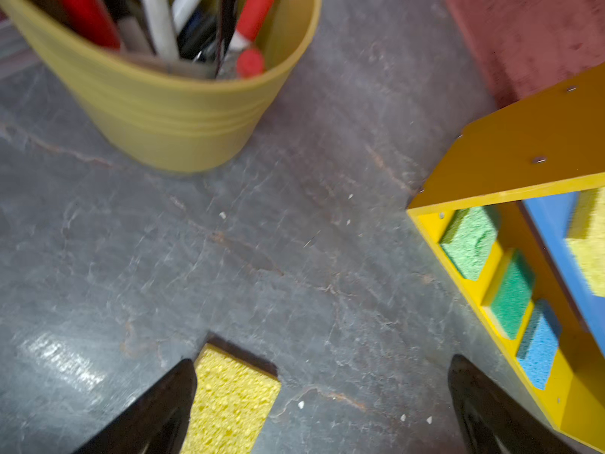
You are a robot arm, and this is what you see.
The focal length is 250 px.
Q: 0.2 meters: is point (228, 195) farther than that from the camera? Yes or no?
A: Yes.
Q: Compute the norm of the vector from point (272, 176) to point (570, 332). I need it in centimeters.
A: The distance is about 65 centimeters.
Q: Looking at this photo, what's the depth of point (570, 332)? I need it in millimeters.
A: It's roughly 465 millimeters from the lens.
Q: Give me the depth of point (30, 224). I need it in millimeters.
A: About 190 millimeters.
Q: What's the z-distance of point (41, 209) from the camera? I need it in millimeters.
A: The depth is 193 millimeters.
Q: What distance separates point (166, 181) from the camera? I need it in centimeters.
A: That's 22 centimeters.
